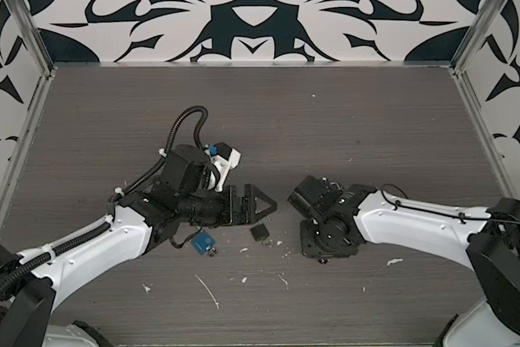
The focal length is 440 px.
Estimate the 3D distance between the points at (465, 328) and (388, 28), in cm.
81.4
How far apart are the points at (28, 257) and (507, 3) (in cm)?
118.0
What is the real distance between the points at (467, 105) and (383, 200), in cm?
73.2
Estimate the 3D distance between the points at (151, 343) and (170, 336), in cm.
3.5
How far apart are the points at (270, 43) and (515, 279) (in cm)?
88.3
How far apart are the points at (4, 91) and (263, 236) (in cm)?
71.9
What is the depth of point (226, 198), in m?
0.74
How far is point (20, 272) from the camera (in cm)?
46.3
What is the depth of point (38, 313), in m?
0.43
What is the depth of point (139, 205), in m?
0.63
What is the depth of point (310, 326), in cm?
81.4
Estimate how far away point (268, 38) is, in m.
1.23
